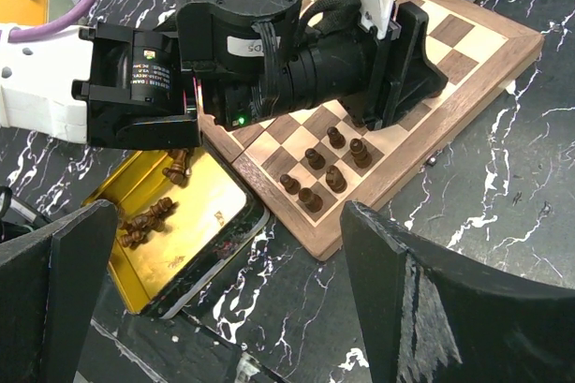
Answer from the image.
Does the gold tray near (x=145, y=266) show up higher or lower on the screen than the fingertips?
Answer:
lower
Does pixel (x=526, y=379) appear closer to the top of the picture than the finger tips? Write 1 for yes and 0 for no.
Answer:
0
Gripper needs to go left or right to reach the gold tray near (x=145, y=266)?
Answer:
left
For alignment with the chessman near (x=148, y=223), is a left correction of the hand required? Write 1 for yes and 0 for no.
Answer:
1
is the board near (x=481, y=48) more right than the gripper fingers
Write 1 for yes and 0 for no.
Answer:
1
